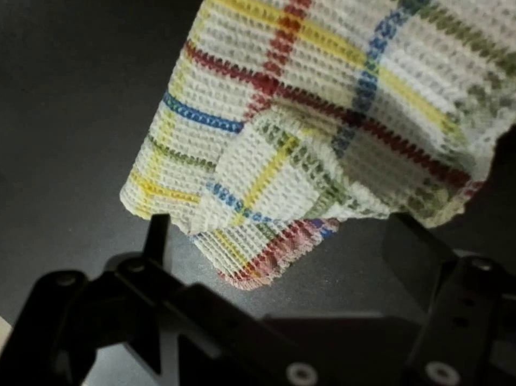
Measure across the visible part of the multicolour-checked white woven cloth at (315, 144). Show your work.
Actual span ≈ 16.4 cm
Opposite edges: (143, 144), (495, 144)
Apparent span = 495 - 143 = 352 px
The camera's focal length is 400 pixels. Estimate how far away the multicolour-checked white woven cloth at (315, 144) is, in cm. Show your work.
Distance from the camera = focal length · actual span / apparent span = 400 · 16.4 / 352 = 18.6 cm
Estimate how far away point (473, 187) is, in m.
0.158
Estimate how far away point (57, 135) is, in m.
0.306
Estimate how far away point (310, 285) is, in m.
0.238
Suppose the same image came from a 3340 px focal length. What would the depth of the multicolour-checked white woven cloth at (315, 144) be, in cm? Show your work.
Distance from the camera = focal length · actual span / apparent span = 3340 · 16.4 / 352 = 155.6 cm
